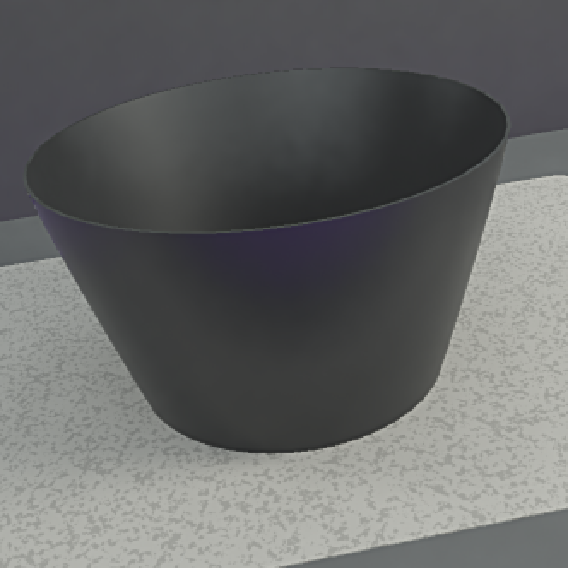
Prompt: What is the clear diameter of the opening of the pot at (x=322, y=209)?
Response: Approx. 9.4 in.

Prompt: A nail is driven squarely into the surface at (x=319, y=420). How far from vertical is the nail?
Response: Approx. 75 deg.

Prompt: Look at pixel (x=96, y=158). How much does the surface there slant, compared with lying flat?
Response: Approx. 78 deg.

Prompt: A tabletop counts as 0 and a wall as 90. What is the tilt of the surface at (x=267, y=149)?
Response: Approx. 77 deg.

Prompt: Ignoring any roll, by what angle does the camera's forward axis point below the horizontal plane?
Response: Approx. 28 deg.

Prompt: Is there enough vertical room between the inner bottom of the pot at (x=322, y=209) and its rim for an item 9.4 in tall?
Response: Nope.

